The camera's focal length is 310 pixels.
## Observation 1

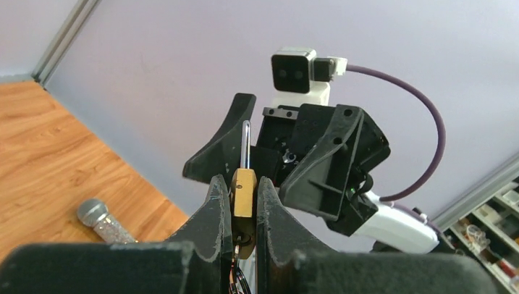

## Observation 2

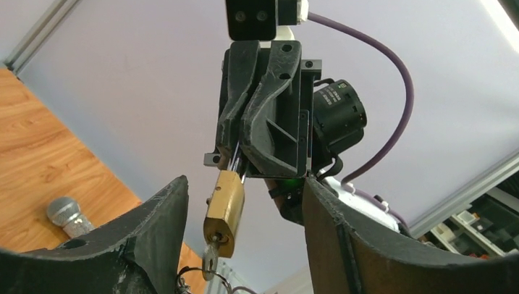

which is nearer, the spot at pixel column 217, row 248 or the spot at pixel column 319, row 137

spot at pixel column 217, row 248

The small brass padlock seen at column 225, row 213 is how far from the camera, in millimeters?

123

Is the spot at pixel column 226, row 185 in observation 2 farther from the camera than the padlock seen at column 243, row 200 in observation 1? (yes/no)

Yes

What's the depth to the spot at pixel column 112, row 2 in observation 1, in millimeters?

751

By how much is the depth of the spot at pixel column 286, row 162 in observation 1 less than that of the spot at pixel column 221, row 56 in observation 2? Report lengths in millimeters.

459

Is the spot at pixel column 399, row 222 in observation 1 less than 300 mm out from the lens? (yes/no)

No

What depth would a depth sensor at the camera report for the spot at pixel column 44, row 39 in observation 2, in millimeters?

755

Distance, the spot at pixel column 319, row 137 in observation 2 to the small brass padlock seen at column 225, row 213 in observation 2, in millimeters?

208

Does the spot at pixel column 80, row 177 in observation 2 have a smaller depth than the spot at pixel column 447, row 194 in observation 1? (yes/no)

Yes

